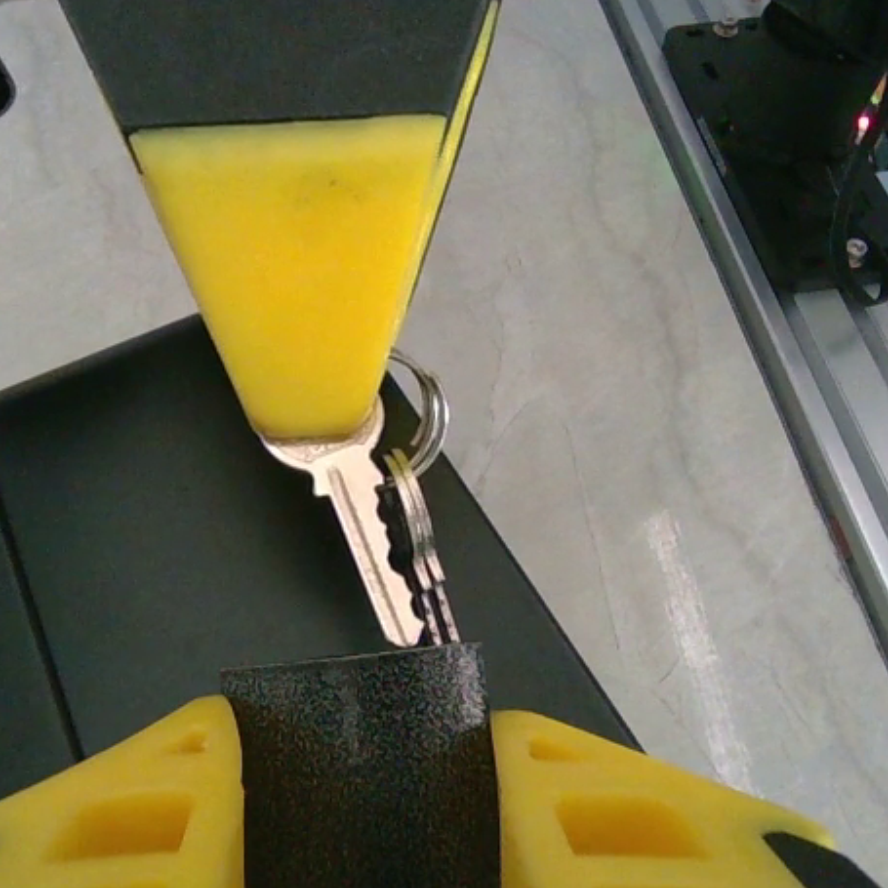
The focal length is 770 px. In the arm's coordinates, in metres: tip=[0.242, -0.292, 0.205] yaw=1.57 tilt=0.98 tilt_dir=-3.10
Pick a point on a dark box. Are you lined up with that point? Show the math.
Dark box: at (125, 580)
Spot straight below the gripper: (376, 755)
Offset right in the picture ≈ -0.040 m
Offset up in the picture ≈ 0.028 m
Picture right, in the arm's axes = (cos(yaw), sin(yaw)) = (cos(1.57), sin(1.57)) = (0.001, 1.000)
Picture up, in the arm's axes = (-sin(yaw), cos(yaw)) = (-1.000, 0.001)
Move = offset right × picture right + offset up × picture up = -0.040 × (0.001, 1.000) + 0.028 × (-1.000, 0.001) = (-0.028, -0.040) m
New position = tip + move = (0.242, -0.292) + (-0.028, -0.040) = (0.214, -0.332) m
Length of the move = √((-0.028)² + (-0.040)²) = 0.049 m
Lined up (within 0.02 m)? 0.049 ≥ 0.02, so no
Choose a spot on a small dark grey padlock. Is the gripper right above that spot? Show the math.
Small dark grey padlock: at (362, 775)
Spot straight below the gripper: (376, 755)
Offset right in the picture ≈ -0.001 m
Offset up in the picture ≈ -0.004 m
Picture right, in the arm's axes = (cos(yaw), sin(yaw)) = (cos(1.57), sin(1.57)) = (0.001, 1.000)
Picture up, in the arm's axes = (-sin(yaw), cos(yaw)) = (-1.000, 0.001)
Move = offset right × picture right + offset up × picture up = -0.001 × (0.001, 1.000) + (-0.004) × (-1.000, 0.001) = (0.004, -0.001) m
New position = tip + move = (0.242, -0.292) + (0.004, -0.001) = (0.246, -0.293) m
Length of the move = √(0.004² + (-0.001)²) = 0.004 m
Lined up (within 0.02 m)? 0.004 < 0.02, so yes
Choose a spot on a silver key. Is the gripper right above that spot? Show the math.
Silver key: at (365, 539)
Spot straight below the gripper: (376, 755)
Offset right in the picture ≈ -0.001 m
Offset up in the picture ≈ 0.023 m
Picture right, in the arm's axes = (cos(yaw), sin(yaw)) = (cos(1.57), sin(1.57)) = (0.001, 1.000)
Picture up, in the arm's axes = (-sin(yaw), cos(yaw)) = (-1.000, 0.001)
Move = offset right × picture right + offset up × picture up = -0.001 × (0.001, 1.000) + 0.023 × (-1.000, 0.001) = (-0.023, -0.001) m
New position = tip + move = (0.242, -0.292) + (-0.023, -0.001) = (0.219, -0.293) m
Length of the move = √((-0.023)² + (-0.001)²) = 0.023 m
Lined up (within 0.02 m)? 0.023 ≥ 0.02, so no
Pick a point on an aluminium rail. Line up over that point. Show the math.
Aluminium rail: at (847, 383)
Spot straight below the gripper: (376, 755)
Offset right in the picture ≈ 0.198 m
Offset up in the picture ≈ 0.181 m
Picture right, in the arm's axes = (cos(yaw), sin(yaw)) = (cos(1.57), sin(1.57)) = (0.001, 1.000)
Picture up, in the arm's axes = (-sin(yaw), cos(yaw)) = (-1.000, 0.001)
Move = offset right × picture right + offset up × picture up = 0.198 × (0.001, 1.000) + 0.181 × (-1.000, 0.001) = (-0.181, 0.198) m
New position = tip + move = (0.242, -0.292) + (-0.181, 0.198) = (0.061, -0.094) m
Length of the move = √((-0.181)² + 0.198²) = 0.268 m
Lined up before the move (within 0.02 m)? 0.268 ≥ 0.02, so no
